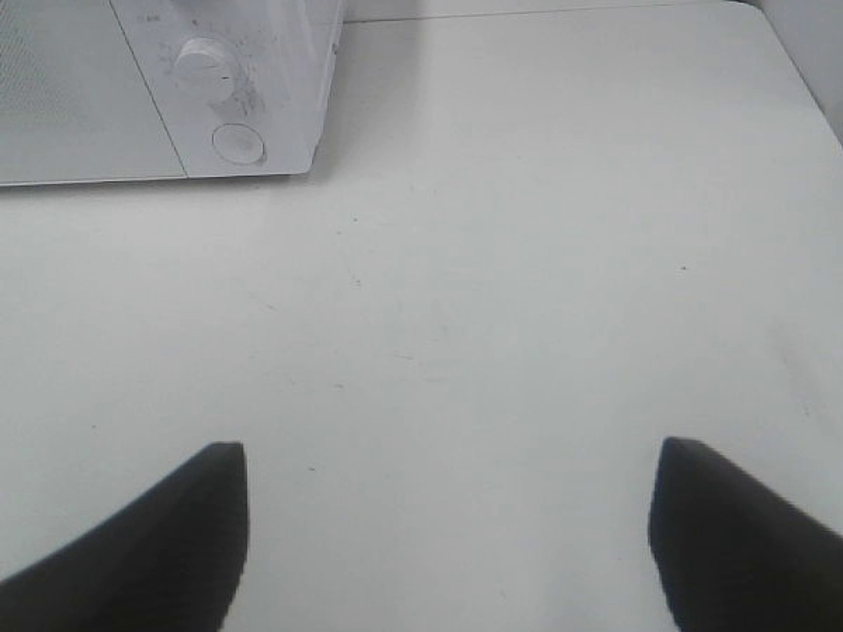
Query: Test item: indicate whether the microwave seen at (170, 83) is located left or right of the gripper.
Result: left
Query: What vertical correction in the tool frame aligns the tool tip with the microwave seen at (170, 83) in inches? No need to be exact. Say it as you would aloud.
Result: two inches up
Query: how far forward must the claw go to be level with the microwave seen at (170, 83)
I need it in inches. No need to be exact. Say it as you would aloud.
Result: fifteen inches
